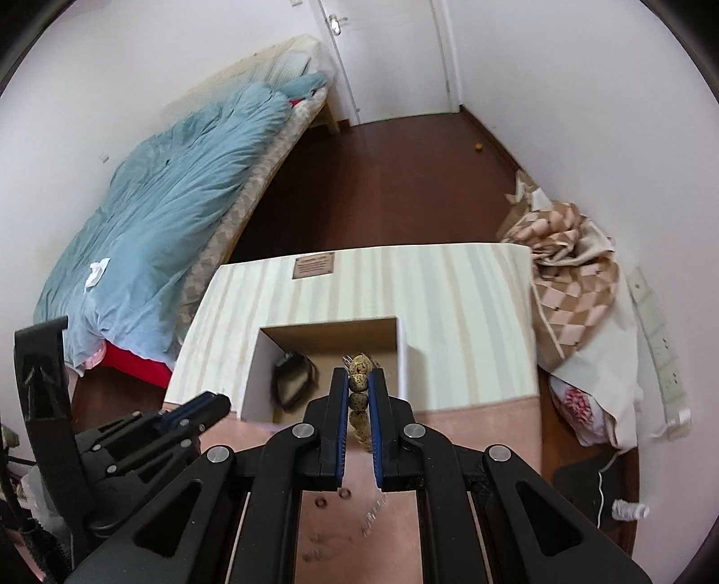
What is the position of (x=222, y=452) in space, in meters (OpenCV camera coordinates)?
(-0.037, 0.041, 0.062)

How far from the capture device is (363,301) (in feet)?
1.321

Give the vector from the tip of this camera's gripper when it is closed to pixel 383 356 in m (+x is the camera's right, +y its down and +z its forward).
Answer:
(0.032, 0.028, 0.213)

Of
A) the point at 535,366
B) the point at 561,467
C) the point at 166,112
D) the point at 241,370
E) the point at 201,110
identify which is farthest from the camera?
the point at 166,112

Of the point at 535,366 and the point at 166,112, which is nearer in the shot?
the point at 535,366

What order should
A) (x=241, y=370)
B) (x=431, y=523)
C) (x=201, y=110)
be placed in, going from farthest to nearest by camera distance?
(x=201, y=110), (x=241, y=370), (x=431, y=523)

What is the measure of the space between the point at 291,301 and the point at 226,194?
0.439 metres

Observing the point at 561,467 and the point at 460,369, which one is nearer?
the point at 460,369

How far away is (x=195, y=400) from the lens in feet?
0.575

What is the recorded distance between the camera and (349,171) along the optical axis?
1.513 m

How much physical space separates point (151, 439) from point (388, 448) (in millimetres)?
180

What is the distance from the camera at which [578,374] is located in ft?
1.595

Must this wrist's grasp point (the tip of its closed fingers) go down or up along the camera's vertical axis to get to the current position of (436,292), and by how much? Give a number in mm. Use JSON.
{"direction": "up", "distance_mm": 54}

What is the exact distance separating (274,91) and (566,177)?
1501 mm

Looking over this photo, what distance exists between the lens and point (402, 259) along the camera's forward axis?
0.428 meters

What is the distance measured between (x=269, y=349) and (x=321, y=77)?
195.2 centimetres

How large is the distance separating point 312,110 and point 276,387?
156.9 cm

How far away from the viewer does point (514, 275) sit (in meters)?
0.365

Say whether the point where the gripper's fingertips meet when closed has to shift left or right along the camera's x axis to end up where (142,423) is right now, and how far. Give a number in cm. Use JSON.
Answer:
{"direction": "left", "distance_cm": 15.5}

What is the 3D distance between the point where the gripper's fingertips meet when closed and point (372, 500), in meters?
0.215

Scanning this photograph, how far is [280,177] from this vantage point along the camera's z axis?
67.24 inches

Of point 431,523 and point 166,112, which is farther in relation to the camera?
point 166,112

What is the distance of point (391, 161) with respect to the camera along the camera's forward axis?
4.866 feet

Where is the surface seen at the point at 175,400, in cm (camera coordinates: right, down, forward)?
(-31.1, 16.4, 38.0)

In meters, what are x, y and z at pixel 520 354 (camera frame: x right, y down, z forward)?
(0.203, 0.061, 0.298)

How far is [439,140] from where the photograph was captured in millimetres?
1538

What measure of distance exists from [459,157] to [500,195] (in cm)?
42.3
